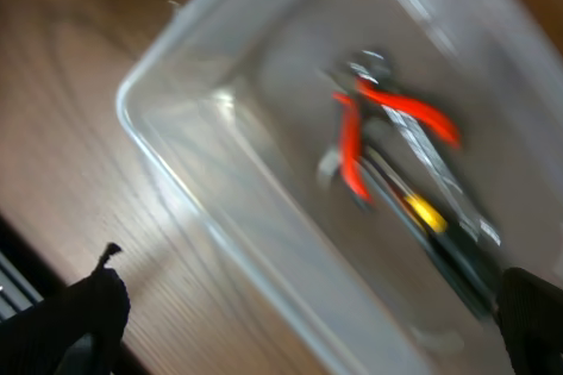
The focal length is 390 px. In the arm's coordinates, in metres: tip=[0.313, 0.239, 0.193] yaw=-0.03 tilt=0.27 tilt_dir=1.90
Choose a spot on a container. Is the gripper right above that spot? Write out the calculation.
Container: at (229, 114)
Where the gripper would land: (335, 158)
Offset right in the picture ≈ -0.083 m
Offset up in the picture ≈ 0.033 m
Picture right, in the arm's axes = (cos(yaw), sin(yaw)) = (cos(-0.03), sin(-0.03)) = (1.000, -0.030)
Picture up, in the arm's axes = (-sin(yaw), cos(yaw)) = (0.030, 1.000)
Move = offset right · picture right + offset up · picture up = -0.083 · (1.000, -0.030) + 0.033 · (0.030, 1.000) = (-0.082, 0.035) m
New position = tip + move = (0.313, 0.239) + (-0.082, 0.035) = (0.231, 0.274) m
Distance to move = √((-0.082)² + 0.035²) = 0.089 m
Lined up (within 0.02 m)? 0.089 ≥ 0.02, so no
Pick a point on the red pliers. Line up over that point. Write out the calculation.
Red pliers: at (432, 118)
Where the gripper would land: (335, 158)
Offset right in the picture ≈ 0.069 m
Offset up in the picture ≈ 0.033 m
Picture right, in the arm's axes = (cos(yaw), sin(yaw)) = (cos(-0.03), sin(-0.03)) = (1.000, -0.030)
Picture up, in the arm's axes = (-sin(yaw), cos(yaw)) = (0.030, 1.000)
Move = offset right · picture right + offset up · picture up = 0.069 · (1.000, -0.030) + 0.033 · (0.030, 1.000) = (0.070, 0.031) m
New position = tip + move = (0.313, 0.239) + (0.070, 0.031) = (0.383, 0.270) m
Distance to move = √(0.070² + 0.031²) = 0.077 m
Lined up to begin with (within 0.02 m)? 0.077 ≥ 0.02, so no
